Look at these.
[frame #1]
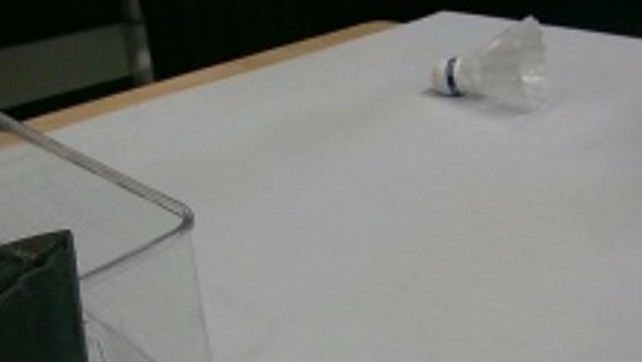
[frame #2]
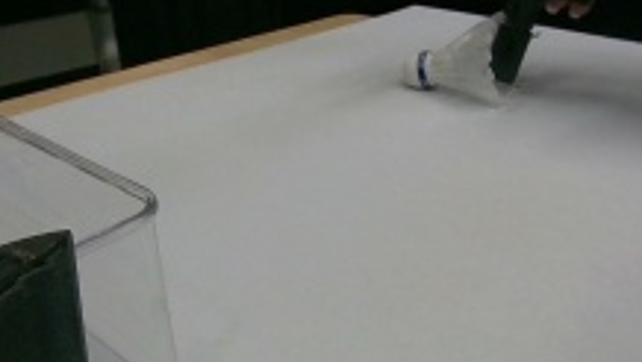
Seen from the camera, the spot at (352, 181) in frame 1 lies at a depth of 14.3 inches.
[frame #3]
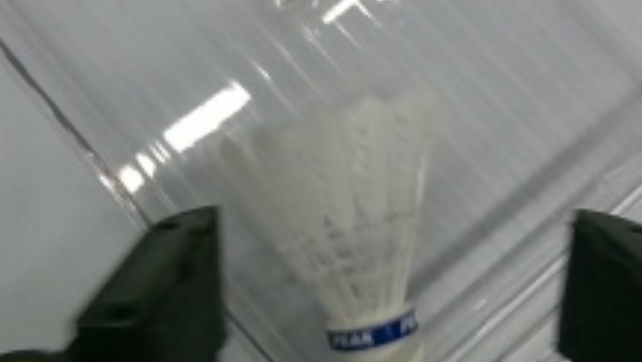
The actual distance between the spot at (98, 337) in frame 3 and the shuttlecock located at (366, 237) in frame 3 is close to 4.5 inches.
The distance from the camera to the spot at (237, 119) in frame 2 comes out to 17.1 inches.
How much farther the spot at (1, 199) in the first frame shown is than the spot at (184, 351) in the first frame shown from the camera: 4.1 inches.
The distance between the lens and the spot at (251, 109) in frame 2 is 17.7 inches.
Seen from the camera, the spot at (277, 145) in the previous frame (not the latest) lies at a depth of 15.5 inches.
